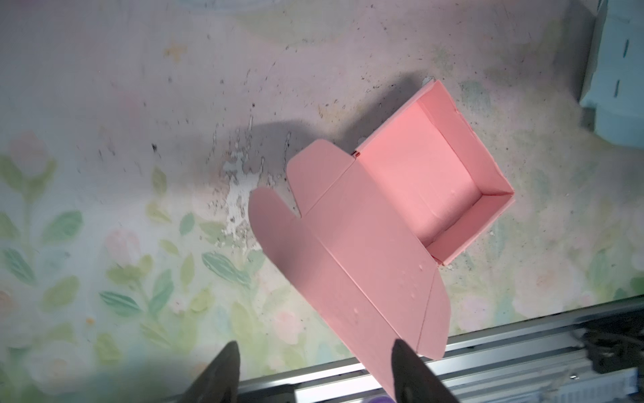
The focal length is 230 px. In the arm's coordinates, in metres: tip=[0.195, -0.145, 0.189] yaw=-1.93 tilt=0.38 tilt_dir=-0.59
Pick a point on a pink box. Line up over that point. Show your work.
Pink box: pixel (434, 185)
Where the gripper would land: (303, 297)
Offset right in the picture: about 0.172 m
Offset up in the picture: about 0.073 m
Picture right, in the arm's axes = (cos(yaw), sin(yaw)) = (cos(-1.93), sin(-1.93)) = (-0.352, -0.936)
Picture up, in the arm's axes = (-sin(yaw), cos(yaw)) = (0.936, -0.352)
Move = offset right * picture right + offset up * picture up = 0.172 * (-0.352, -0.936) + 0.073 * (0.936, -0.352) = (0.008, -0.187) m
New position = tip + move = (0.195, -0.145) + (0.008, -0.187) = (0.203, -0.332) m
Length of the move = sqrt(0.008^2 + (-0.187)^2) = 0.187 m
Lined up already (within 0.02 m)? 0.187 >= 0.02, so no
